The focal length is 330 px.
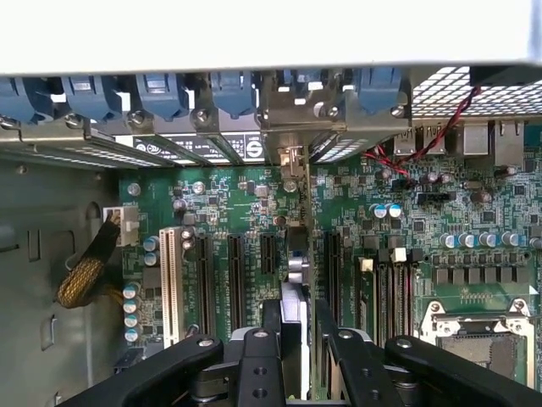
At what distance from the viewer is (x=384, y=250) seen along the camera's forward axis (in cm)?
20.0

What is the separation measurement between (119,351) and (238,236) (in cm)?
10.9

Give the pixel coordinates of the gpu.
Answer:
[295, 264]

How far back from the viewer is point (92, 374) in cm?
19.0

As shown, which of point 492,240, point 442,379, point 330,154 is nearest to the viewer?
point 442,379

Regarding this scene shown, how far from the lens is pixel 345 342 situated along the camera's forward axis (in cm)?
10.1

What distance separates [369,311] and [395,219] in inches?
2.45

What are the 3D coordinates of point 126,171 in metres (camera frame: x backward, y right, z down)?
(-0.214, -0.093, -0.023)

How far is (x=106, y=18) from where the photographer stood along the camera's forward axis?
61mm

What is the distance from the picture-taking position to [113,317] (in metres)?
0.21

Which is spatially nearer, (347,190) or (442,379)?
(442,379)

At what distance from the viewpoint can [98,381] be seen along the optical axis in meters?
0.20

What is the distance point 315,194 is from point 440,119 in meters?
0.08

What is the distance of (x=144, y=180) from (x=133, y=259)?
0.05m

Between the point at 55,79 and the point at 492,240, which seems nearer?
the point at 55,79

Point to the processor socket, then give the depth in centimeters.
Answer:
[475,331], 21.5 centimeters

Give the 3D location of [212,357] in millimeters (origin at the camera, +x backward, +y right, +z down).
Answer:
(-96, -17, 43)

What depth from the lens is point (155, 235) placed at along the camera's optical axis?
21.5cm

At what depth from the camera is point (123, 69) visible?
0.06m
